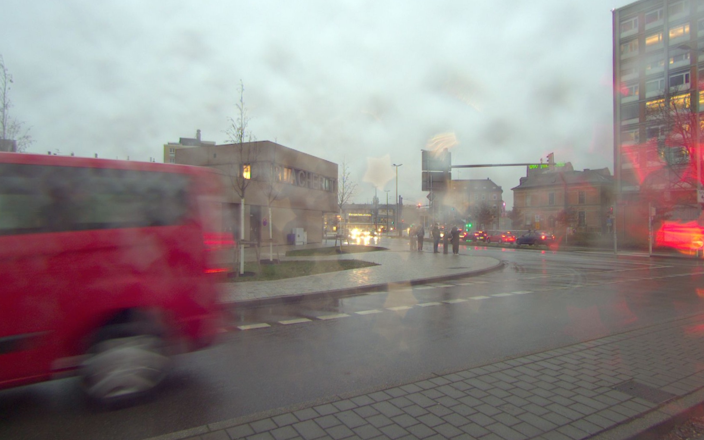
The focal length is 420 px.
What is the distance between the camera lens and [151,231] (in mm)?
3520

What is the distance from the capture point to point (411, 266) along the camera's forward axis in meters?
14.4

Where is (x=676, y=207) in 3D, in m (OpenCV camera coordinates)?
(18.74, -0.70, 25.51)

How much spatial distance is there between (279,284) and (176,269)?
644 cm

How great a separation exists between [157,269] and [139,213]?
482 millimetres

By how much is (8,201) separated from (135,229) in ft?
2.84

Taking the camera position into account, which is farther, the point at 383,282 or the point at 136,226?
the point at 383,282

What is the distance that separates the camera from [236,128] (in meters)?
13.1

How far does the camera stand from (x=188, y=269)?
366cm

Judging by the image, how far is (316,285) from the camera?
9679mm

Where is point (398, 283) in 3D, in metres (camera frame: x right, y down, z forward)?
(1.18, 1.57, 10.97)

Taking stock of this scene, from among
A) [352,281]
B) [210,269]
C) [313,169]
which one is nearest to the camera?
[210,269]

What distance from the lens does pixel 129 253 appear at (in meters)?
3.37

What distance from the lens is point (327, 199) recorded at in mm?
40857

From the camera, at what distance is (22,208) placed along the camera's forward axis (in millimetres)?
2967

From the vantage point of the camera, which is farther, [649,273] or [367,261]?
[649,273]

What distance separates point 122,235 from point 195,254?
621 mm

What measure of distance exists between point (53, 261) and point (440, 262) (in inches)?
567

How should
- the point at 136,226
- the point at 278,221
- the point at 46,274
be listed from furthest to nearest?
the point at 278,221 > the point at 136,226 > the point at 46,274

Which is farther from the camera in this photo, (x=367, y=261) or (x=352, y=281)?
(x=367, y=261)

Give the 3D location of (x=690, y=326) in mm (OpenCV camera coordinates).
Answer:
(18899, 5738, 24807)

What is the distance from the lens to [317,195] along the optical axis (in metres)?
38.8

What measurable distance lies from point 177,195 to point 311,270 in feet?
34.4
